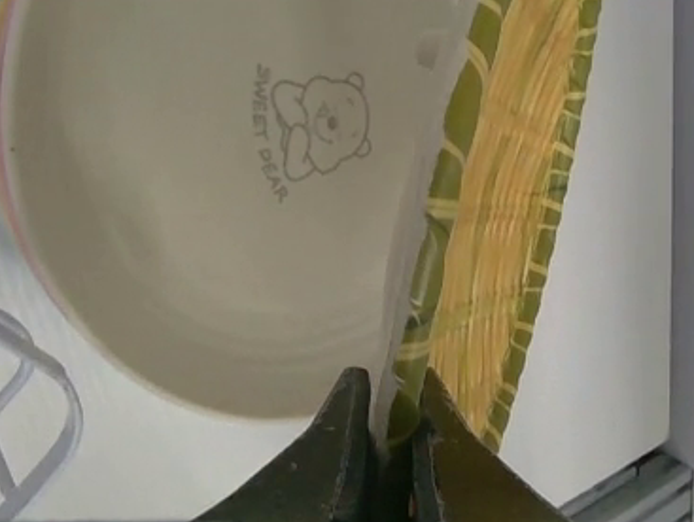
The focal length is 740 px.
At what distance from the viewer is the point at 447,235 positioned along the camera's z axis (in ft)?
0.37

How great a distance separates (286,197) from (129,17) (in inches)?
2.96

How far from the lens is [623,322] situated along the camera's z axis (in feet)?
1.49

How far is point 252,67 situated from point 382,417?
6.13 inches

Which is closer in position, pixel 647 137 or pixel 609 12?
pixel 609 12

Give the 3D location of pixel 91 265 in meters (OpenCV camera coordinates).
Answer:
(-0.073, 0.002, 0.220)

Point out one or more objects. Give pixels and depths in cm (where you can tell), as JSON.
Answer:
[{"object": "mustard plate", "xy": [517, 180]}, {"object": "bear-print plate", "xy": [242, 142], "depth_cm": 24.2}]

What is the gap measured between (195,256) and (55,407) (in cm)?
10.6

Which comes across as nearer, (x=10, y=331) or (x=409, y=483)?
(x=409, y=483)

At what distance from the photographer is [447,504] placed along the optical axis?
8.0cm

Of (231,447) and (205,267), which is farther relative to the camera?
(231,447)

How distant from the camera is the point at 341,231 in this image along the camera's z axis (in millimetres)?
270

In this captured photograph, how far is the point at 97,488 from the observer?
315 millimetres

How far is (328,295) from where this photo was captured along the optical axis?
27.3cm

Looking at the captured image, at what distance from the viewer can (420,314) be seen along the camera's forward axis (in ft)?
0.37

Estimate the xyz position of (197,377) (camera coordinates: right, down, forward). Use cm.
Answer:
(-4.7, 3.7, 23.7)

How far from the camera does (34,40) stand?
194 mm

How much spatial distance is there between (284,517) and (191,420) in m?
0.26
